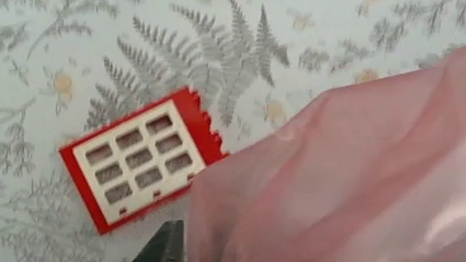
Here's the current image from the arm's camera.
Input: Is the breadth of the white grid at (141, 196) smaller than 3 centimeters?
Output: No
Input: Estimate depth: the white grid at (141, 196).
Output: ~32.4 centimeters
